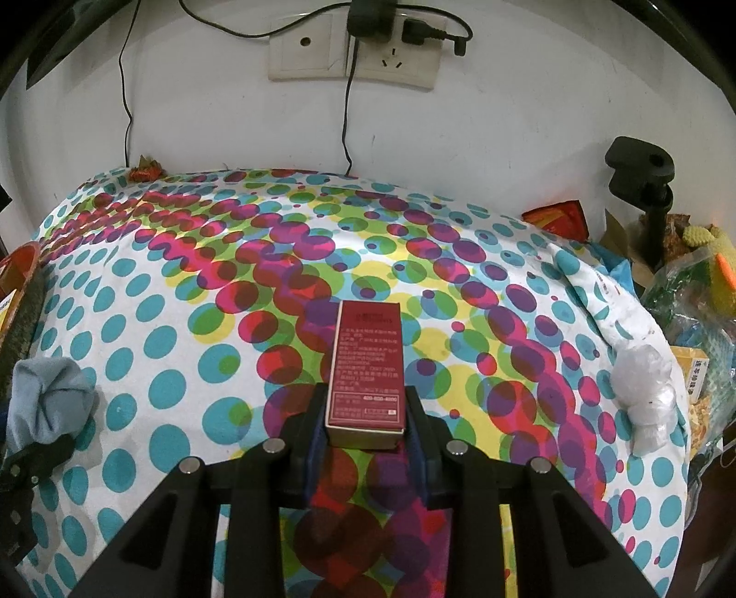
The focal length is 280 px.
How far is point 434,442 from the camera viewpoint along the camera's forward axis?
0.261 ft

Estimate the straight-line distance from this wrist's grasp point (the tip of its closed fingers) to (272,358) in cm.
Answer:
5.2

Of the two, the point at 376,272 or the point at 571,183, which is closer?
the point at 376,272

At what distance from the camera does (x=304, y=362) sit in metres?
0.142

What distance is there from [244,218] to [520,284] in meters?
0.240

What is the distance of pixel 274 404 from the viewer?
0.125 meters

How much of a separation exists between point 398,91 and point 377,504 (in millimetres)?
319

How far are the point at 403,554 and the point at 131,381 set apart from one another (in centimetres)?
16.5

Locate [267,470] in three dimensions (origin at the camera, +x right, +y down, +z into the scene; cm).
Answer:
(-2.5, 4.1, 6.5)

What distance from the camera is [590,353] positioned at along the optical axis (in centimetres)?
15.9

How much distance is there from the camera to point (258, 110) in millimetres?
240

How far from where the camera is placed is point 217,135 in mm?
266

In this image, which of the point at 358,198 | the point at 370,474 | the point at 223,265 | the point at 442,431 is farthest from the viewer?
the point at 358,198

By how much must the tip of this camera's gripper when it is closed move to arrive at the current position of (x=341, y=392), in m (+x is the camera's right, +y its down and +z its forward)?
(-0.009, -0.009, -0.028)

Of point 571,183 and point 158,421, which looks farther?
point 571,183

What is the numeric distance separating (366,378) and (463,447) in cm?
4.5

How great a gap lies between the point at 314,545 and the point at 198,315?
14.2 cm

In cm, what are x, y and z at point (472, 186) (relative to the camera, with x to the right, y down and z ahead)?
(12.0, -14.3, 27.0)

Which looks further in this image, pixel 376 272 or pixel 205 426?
pixel 376 272

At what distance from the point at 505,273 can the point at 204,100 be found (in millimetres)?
385

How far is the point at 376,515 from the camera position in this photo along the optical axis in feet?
0.317

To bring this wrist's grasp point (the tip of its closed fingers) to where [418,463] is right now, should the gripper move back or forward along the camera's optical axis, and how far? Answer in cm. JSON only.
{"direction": "back", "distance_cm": 5.3}

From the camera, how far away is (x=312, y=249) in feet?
0.662

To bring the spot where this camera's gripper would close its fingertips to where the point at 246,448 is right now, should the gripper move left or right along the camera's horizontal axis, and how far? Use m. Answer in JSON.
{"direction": "left", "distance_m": 0.053}

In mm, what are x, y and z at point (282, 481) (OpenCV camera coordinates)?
(-22, 45, 67)

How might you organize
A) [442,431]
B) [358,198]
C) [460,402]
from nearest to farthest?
[442,431] < [460,402] < [358,198]

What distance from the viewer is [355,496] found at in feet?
0.333
